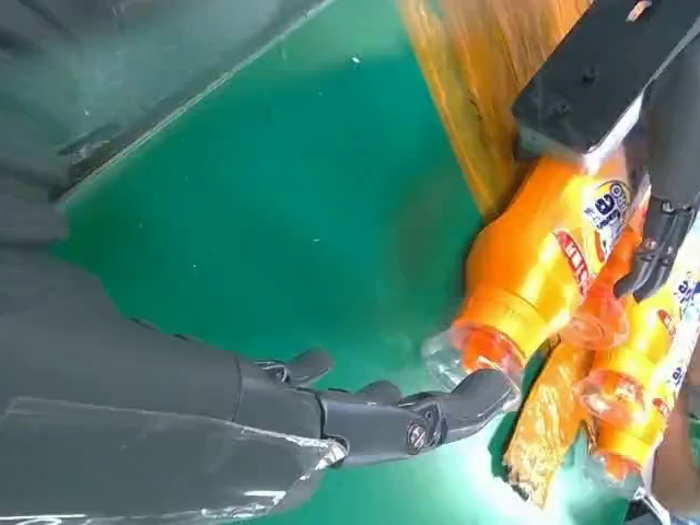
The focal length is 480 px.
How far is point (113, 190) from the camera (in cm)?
16.3
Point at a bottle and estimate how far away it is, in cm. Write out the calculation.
Pixel: (541, 248)
Edges: (477, 238), (582, 299)
Span in the image = √((582 − 477)² + (299 − 238)²) = 121 px
True span ≈ 7.6 cm
Depth = focal length × true span ÷ span in the image = 480 × 7.6 ÷ 121 = 30.1 cm
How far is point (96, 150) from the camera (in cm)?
15.6
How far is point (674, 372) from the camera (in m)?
0.519
